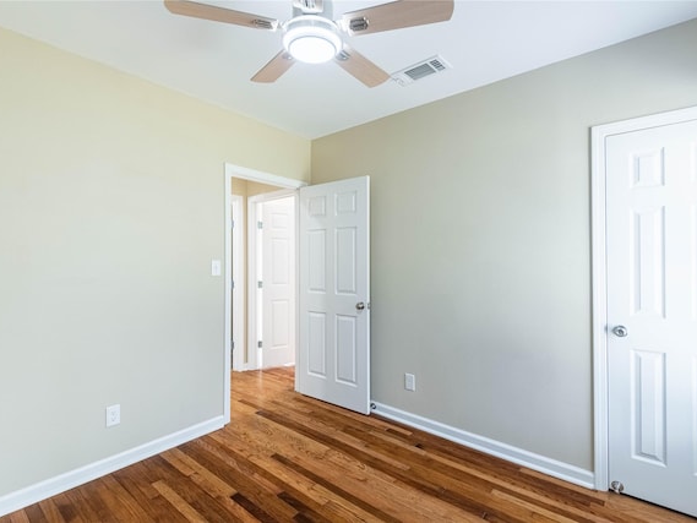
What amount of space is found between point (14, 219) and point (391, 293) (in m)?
2.50

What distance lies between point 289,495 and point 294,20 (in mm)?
2329

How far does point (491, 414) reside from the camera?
2.51 m

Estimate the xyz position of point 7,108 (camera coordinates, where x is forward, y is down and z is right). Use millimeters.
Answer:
(1825, -810, -1802)

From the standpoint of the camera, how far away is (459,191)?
2663 mm

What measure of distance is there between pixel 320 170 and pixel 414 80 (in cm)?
137

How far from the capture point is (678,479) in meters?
1.93

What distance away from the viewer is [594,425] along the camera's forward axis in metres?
2.13

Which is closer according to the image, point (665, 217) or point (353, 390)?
point (665, 217)

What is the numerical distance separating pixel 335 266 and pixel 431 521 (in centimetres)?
198

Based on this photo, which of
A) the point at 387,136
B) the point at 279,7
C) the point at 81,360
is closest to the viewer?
the point at 279,7

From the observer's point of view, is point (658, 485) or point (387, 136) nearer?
point (658, 485)

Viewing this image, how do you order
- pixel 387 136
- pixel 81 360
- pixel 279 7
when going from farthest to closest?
pixel 387 136 > pixel 81 360 > pixel 279 7

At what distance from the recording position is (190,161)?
8.58ft

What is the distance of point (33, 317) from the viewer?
6.27 ft

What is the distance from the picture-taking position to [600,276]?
83.5 inches

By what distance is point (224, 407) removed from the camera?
2.83 meters

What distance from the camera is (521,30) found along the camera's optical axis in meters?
1.94

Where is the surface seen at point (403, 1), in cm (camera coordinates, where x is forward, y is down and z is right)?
(127, -92, 19)

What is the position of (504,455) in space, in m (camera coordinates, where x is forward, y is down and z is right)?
(2.44, 1.30, 1.04)

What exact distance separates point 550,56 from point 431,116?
2.74 ft

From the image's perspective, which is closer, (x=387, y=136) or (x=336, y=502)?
(x=336, y=502)

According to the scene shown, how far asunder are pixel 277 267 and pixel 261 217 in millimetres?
645
